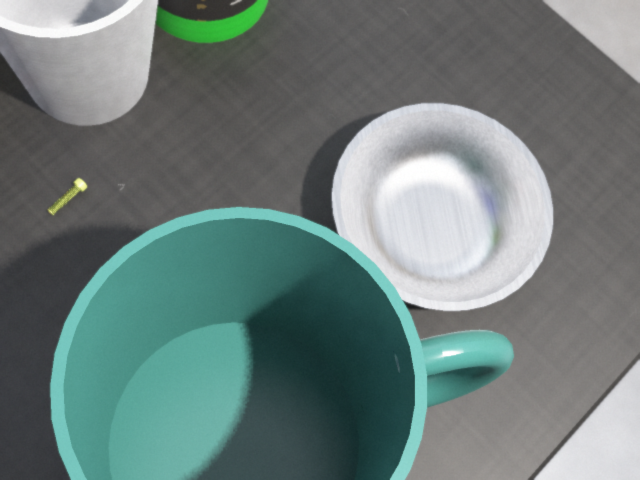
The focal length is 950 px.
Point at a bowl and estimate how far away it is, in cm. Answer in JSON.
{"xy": [444, 205], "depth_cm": 35.7}
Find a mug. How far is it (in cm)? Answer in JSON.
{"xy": [251, 358], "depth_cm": 32.9}
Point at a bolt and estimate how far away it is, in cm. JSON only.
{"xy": [68, 196], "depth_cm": 34.4}
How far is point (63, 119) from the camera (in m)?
0.355
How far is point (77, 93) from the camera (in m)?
0.327
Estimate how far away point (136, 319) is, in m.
0.279
